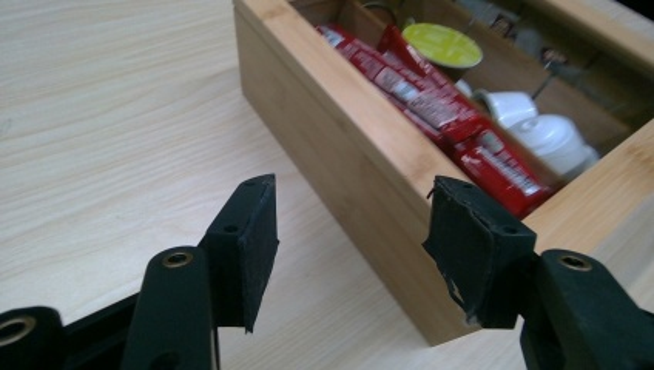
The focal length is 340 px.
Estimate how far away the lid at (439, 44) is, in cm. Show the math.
True span ≈ 5.3 cm
Endpoints: (403, 32), (480, 58)
Apparent span = √((480 − 403)² + (58 − 32)²) = 81 px
Depth = focal length × true span ÷ apparent span = 340 × 5.3 ÷ 81 = 22.2 cm
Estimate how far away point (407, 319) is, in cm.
19.1
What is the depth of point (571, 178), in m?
0.178
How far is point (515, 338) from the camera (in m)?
0.194
